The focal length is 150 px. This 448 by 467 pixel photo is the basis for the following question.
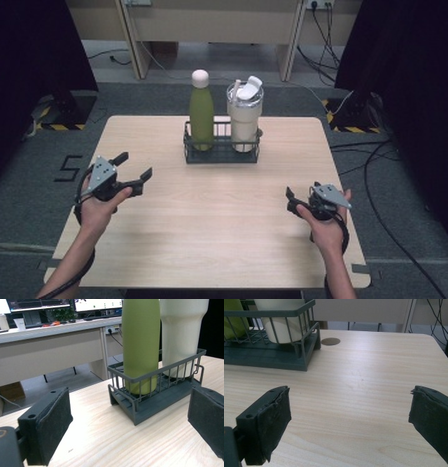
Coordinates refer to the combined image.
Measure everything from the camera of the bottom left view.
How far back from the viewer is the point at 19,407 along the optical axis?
65.07 inches

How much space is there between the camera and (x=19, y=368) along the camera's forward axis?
1382mm

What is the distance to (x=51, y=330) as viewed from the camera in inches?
53.64

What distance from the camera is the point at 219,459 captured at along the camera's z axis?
224 mm

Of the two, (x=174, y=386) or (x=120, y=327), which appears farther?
(x=120, y=327)

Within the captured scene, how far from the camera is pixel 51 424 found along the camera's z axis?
0.256 ft

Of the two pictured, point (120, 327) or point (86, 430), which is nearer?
point (86, 430)

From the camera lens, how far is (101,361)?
1861 mm

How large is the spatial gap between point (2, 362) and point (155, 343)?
1.436 metres

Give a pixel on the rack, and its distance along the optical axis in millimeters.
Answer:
(158, 400), 346 millimeters

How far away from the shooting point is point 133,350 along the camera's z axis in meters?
0.266

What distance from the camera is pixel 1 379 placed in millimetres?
1348

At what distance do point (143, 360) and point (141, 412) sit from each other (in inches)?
4.41

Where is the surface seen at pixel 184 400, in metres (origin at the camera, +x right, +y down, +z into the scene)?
(0.180, 0.043, 0.369)

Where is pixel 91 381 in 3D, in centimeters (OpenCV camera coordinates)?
(-26.4, -2.3, 204.6)

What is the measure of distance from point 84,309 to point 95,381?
0.880m

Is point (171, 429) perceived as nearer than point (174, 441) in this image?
No
